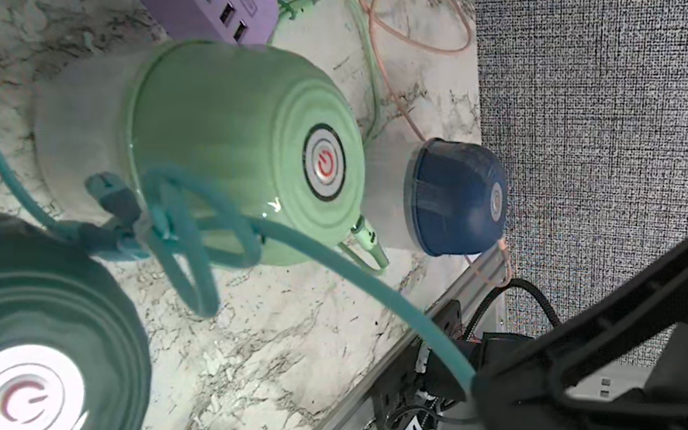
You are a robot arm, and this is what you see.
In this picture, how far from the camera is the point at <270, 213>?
217 mm
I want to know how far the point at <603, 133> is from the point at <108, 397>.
679 mm
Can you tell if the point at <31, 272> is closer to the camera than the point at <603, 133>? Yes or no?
Yes
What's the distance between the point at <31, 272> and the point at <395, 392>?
422 mm
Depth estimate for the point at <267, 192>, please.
212 mm
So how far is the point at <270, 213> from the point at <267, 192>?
9 mm
